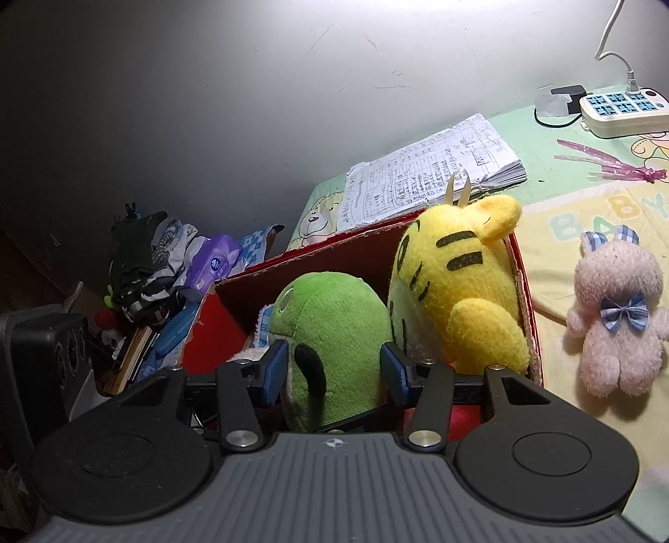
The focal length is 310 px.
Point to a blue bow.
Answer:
(635, 313)

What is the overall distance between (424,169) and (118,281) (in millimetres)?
730

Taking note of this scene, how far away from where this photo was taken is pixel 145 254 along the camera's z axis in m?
0.634

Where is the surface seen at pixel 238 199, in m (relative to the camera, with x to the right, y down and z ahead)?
(-0.245, -0.184, 0.744)

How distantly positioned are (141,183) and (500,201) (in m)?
0.923

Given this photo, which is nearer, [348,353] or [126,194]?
[348,353]

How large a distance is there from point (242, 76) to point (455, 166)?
1.414ft

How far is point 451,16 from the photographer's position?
0.355 m

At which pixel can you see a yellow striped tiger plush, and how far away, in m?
(456, 293), 0.126 m

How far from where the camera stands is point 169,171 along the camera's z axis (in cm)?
70.9

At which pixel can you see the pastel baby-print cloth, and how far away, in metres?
[586, 217], 0.255 metres

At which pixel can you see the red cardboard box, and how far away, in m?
[201,338], 0.289 m

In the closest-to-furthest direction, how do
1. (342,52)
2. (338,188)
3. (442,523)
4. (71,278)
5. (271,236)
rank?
(442,523)
(342,52)
(338,188)
(271,236)
(71,278)

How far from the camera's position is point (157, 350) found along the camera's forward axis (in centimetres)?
57.7

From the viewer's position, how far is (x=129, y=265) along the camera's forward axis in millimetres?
633

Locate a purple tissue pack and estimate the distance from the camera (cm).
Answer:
(213,263), 62.5 cm

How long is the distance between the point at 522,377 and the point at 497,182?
0.349 meters

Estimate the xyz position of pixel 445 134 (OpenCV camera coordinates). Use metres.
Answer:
(0.191, -0.244, 0.492)

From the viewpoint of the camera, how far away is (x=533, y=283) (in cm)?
25.5

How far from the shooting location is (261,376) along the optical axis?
95 mm

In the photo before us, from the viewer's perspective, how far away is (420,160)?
1.575 ft

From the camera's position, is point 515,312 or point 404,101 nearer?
point 515,312
